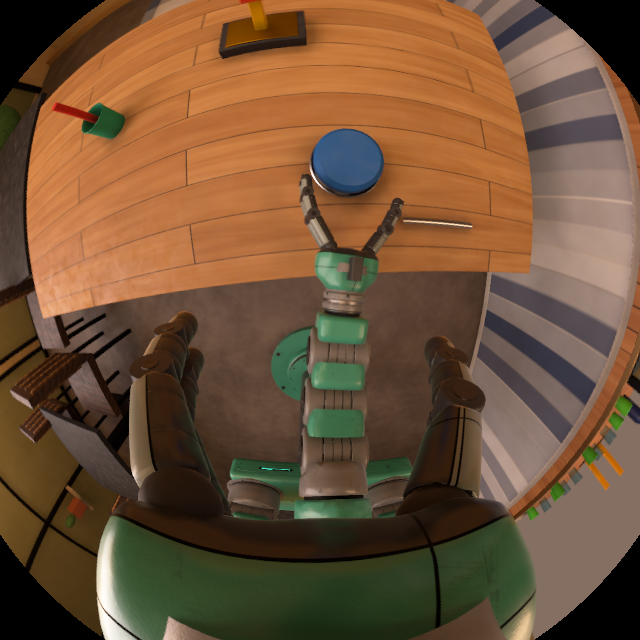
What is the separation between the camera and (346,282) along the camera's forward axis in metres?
0.303

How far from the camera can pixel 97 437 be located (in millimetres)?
760

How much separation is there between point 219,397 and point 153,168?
150.2 centimetres

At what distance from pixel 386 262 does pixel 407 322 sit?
0.995m

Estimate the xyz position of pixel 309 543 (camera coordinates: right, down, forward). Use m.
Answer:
(-0.001, 0.031, 0.022)

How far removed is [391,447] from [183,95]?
2376 mm

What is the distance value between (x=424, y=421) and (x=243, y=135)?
2.054m

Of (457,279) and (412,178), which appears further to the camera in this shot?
(457,279)

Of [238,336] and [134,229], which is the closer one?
[134,229]

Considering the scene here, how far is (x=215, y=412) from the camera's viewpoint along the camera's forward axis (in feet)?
5.067

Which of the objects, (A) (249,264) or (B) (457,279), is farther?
(B) (457,279)

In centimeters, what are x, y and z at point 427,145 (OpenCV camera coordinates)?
(21.0, -34.1, 32.9)

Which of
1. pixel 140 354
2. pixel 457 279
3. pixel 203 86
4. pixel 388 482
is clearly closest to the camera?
pixel 203 86

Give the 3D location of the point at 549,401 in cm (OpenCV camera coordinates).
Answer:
(113.8, 40.4, 69.5)

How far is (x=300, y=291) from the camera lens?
48.50 inches

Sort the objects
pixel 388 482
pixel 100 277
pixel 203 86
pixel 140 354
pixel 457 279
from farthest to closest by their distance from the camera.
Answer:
pixel 140 354 > pixel 457 279 > pixel 388 482 > pixel 100 277 > pixel 203 86

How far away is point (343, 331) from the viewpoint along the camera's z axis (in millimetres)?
306

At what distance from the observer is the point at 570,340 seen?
59.5 cm

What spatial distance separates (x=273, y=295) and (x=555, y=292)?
4.792 ft

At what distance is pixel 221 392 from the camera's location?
1471mm

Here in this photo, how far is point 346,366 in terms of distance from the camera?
30.6 centimetres

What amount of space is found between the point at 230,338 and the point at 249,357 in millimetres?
166

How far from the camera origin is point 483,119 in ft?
0.950
